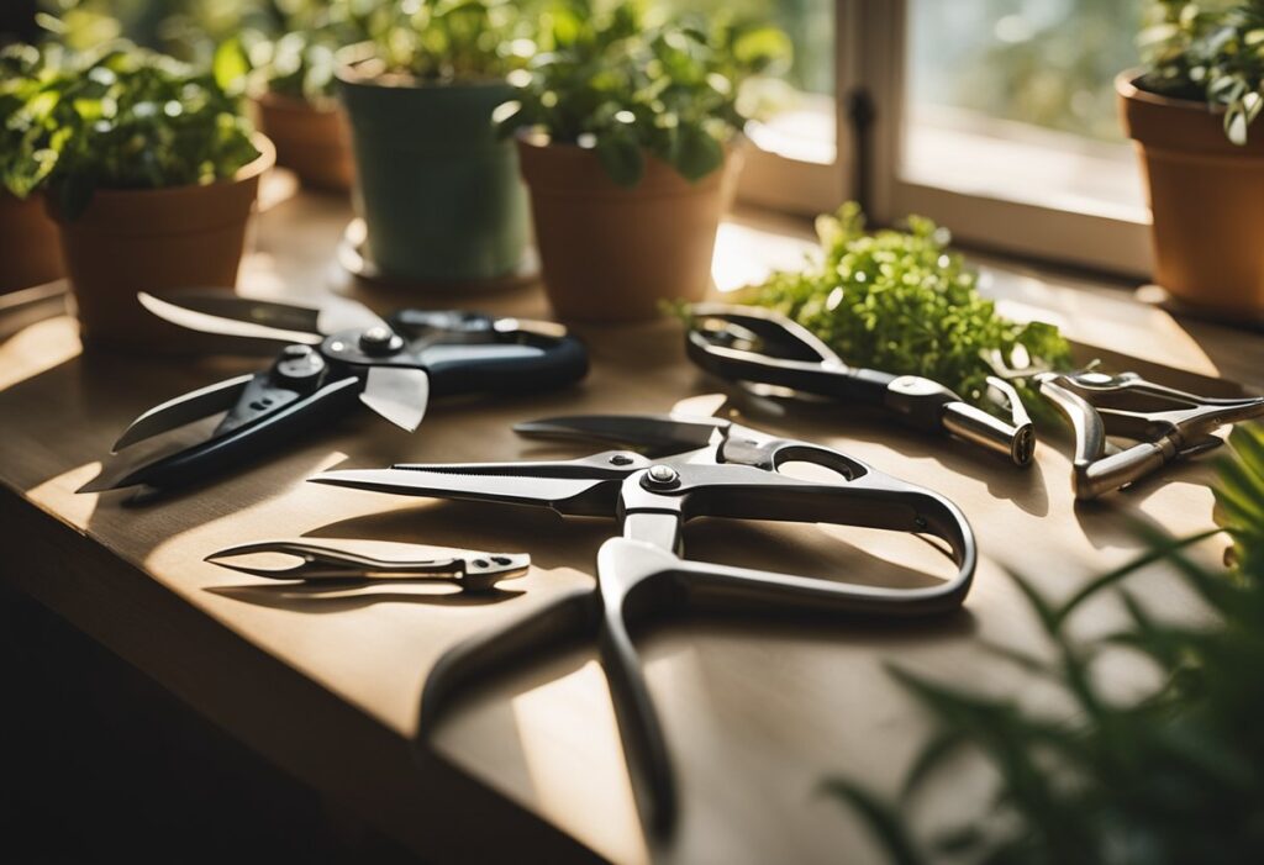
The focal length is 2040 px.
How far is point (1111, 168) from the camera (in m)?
1.071
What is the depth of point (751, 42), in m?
1.043
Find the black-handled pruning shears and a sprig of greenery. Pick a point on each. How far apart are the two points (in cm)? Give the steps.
Black-handled pruning shears: pixel (652, 548), depth ≈ 71.0 cm
Sprig of greenery: pixel (906, 309), depth ≈ 86.1 cm
Difference across the image ≈ 14.3 cm
Depth difference = 86.1 - 71.0 = 15.1 cm
Total distance = sqrt(difference across the image^2 + depth difference^2) = sqrt(14.3^2 + 15.1^2) = 20.8 cm
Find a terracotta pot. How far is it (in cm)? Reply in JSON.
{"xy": [621, 232], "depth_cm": 94.5}
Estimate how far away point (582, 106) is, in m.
0.944
